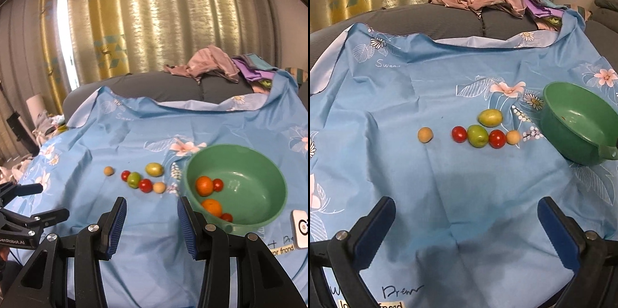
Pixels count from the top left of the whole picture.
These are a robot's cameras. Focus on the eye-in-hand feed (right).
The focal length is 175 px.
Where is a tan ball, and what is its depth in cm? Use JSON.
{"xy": [425, 134], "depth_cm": 28.7}
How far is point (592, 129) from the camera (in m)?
0.343
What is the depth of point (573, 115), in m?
0.368
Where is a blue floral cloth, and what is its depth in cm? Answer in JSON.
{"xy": [411, 91], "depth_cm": 35.3}
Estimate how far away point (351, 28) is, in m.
0.353
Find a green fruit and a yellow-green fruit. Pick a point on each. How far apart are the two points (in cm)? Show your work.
Green fruit: at (477, 136), depth ≈ 28.2 cm
Yellow-green fruit: at (490, 117), depth ≈ 31.3 cm
Offset across the image ≈ 4.4 cm
Depth offset = 31.3 − 28.2 = 3.1 cm
Straight-line distance = √(offset across the image² + depth offset²) = √(4.4² + 3.1²) = 5.4 cm
